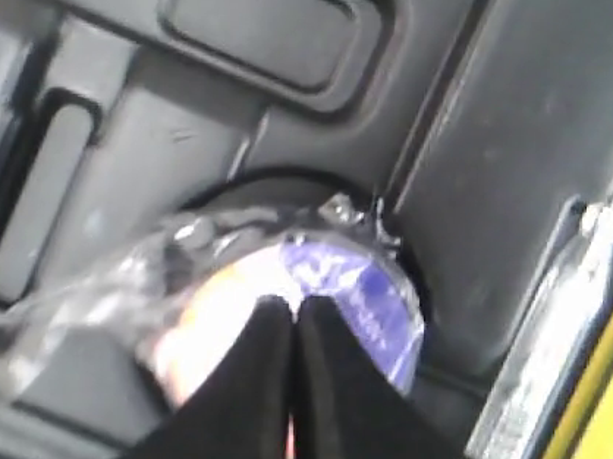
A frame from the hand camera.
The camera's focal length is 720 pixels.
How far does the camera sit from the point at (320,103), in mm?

159 millimeters.

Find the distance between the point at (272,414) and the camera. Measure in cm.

The depth is 8.1 centimeters.

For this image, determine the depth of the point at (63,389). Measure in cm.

The camera is 15.6 centimeters from the point at (63,389).

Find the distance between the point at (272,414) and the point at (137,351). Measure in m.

About 0.080 meters.

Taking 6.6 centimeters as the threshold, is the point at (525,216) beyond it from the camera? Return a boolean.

true

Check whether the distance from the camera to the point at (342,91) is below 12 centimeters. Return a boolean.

false

